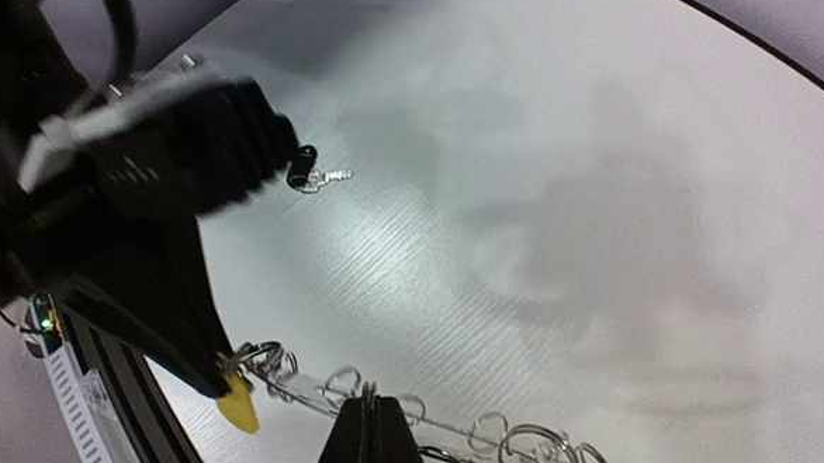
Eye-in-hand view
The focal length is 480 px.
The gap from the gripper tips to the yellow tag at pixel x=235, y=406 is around 4in.
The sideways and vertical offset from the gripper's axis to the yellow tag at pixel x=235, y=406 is 2in to the left and 3in down.
